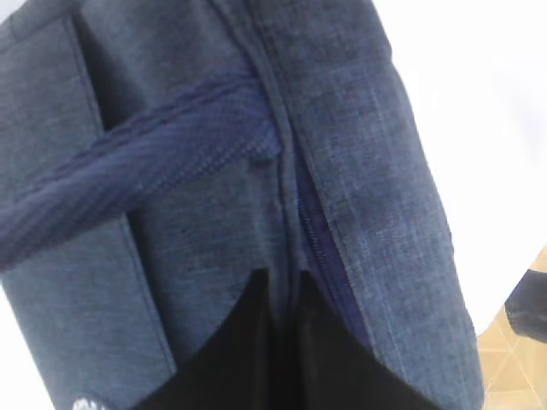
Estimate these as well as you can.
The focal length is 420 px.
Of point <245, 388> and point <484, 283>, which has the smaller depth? Point <245, 388>.
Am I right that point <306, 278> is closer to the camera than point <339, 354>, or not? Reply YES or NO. NO.
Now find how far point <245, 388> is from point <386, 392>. 22mm.
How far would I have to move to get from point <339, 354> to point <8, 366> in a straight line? 248mm.
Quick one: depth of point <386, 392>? 64mm.
